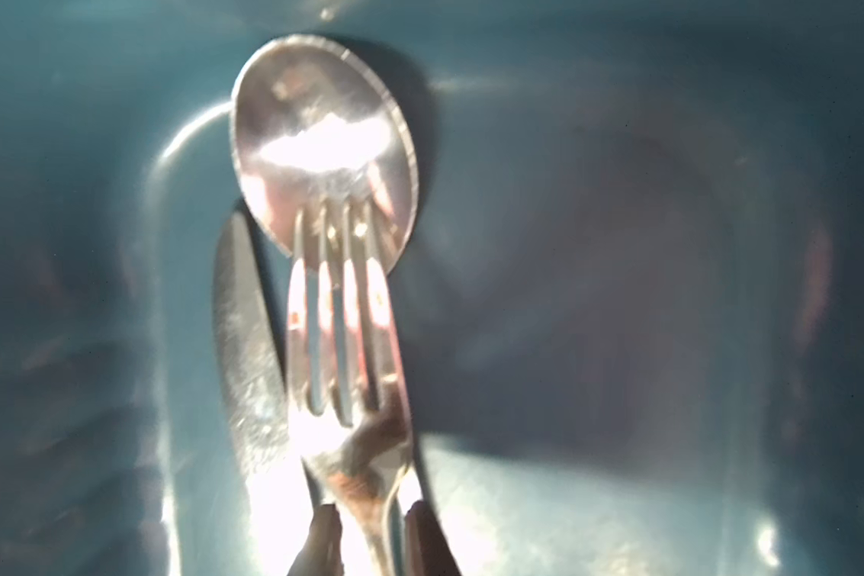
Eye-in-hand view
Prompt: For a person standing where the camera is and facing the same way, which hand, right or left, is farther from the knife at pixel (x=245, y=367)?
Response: right

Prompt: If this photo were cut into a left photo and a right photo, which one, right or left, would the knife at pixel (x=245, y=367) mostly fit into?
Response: left

